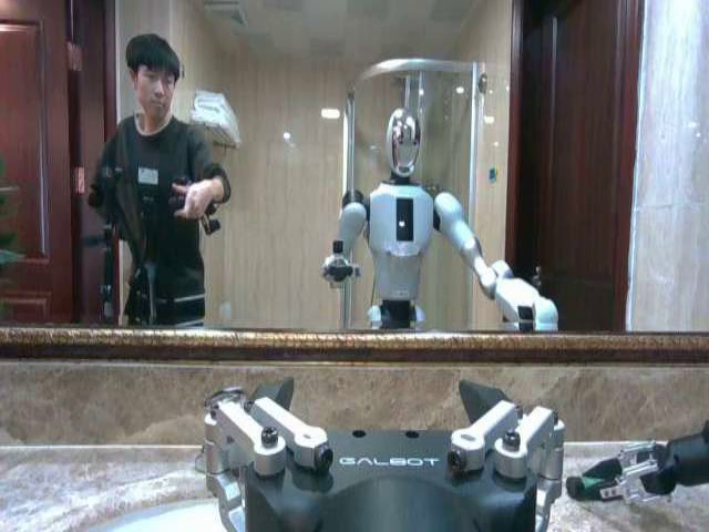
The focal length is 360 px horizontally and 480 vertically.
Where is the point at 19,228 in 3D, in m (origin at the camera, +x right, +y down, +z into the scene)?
(-1.124, -0.106, 1.144)

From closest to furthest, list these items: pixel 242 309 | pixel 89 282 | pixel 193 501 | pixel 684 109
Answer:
pixel 193 501 < pixel 684 109 < pixel 89 282 < pixel 242 309

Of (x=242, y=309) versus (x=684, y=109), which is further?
(x=242, y=309)

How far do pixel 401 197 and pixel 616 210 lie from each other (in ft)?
1.64

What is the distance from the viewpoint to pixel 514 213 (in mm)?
1153

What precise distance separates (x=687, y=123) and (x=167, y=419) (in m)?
0.97

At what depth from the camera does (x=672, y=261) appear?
2.239ft

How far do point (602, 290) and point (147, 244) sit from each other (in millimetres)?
1163

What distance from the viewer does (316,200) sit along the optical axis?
5.913ft

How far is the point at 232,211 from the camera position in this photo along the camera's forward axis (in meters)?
1.75

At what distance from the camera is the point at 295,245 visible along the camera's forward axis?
5.804ft

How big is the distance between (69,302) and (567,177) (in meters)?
1.56

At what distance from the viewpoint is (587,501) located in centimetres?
39.3

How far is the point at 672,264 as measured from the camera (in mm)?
682

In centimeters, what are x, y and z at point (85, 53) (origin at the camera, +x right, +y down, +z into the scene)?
(-99.1, -58.3, 124.9)

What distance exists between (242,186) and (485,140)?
114.9 cm

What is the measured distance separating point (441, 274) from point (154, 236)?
1.30 meters

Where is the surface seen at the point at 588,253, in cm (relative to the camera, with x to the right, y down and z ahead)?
(57.1, -3.6, 90.2)

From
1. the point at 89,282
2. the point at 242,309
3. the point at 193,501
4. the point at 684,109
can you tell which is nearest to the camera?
the point at 193,501

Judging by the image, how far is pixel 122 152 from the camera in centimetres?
97.1

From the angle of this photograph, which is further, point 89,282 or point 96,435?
point 89,282

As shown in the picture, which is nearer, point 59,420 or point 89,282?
point 59,420

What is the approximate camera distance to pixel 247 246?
1745 mm
